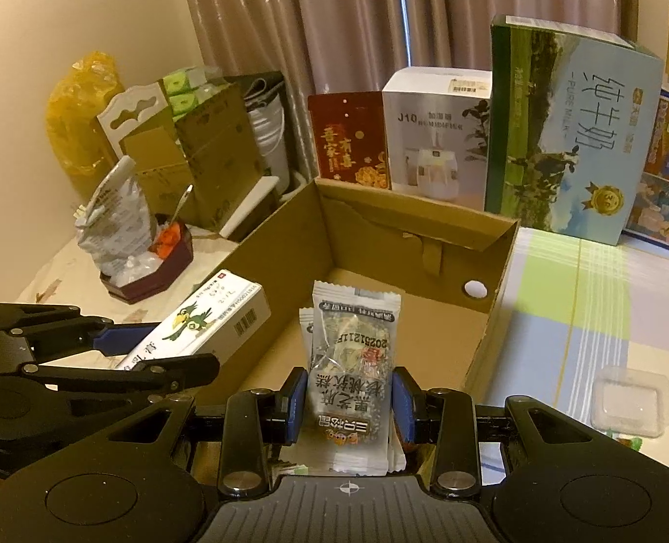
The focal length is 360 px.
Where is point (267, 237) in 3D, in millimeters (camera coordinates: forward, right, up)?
(342, -64, 32)

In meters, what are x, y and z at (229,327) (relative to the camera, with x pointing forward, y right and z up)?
(0.209, -0.063, -0.033)

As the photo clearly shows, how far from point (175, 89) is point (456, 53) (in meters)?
1.04

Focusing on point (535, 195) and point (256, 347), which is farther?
point (535, 195)

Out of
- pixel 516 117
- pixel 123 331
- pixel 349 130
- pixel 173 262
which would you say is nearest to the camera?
pixel 123 331

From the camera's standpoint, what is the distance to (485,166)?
42.2 centimetres

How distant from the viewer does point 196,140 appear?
3.288 feet

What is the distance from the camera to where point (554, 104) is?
321 mm

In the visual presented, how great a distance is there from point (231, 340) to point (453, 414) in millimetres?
161

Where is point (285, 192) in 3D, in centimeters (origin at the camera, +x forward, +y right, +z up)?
(166.7, -23.1, 37.1)

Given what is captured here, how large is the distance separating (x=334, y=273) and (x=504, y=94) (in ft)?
0.98

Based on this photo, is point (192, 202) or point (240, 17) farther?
point (240, 17)

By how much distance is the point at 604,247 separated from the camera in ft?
1.32

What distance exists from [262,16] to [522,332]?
159.0 centimetres

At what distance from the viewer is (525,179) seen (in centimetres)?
40.7

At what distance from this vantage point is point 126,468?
52 mm

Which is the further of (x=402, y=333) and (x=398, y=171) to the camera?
(x=398, y=171)

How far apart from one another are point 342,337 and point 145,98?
146.9cm

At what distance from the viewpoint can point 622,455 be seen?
0.05 metres

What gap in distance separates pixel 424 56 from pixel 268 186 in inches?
30.11

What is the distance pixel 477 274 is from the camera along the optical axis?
13.33 inches

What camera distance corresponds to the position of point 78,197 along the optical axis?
1.28 metres

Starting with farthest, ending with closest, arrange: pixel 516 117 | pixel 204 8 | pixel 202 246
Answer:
pixel 204 8 → pixel 202 246 → pixel 516 117
